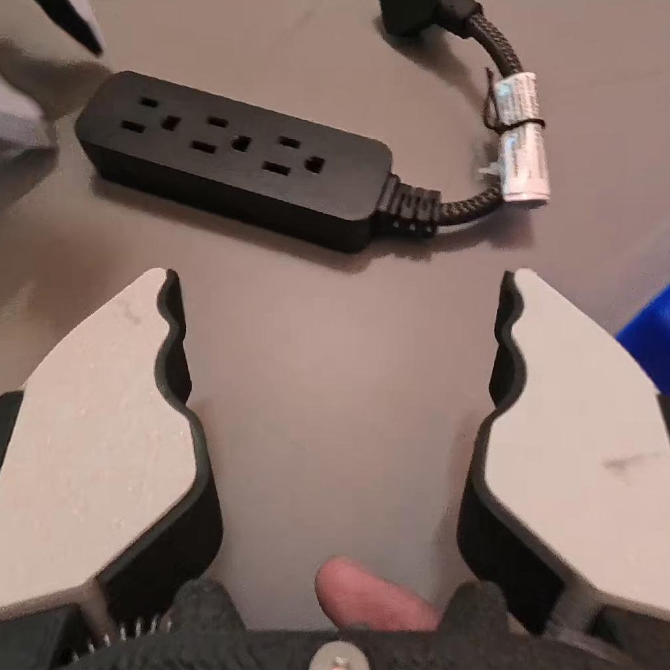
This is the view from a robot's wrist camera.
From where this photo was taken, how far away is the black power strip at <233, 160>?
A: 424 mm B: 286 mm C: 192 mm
C
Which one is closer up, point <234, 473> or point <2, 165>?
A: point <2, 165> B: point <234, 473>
B
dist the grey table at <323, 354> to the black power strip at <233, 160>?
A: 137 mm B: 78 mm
B
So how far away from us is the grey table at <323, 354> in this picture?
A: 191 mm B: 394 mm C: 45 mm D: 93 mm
A
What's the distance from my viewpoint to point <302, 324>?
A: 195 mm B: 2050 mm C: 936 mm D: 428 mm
A
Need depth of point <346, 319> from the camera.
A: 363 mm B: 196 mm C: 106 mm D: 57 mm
B
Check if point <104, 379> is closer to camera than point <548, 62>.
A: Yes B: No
A
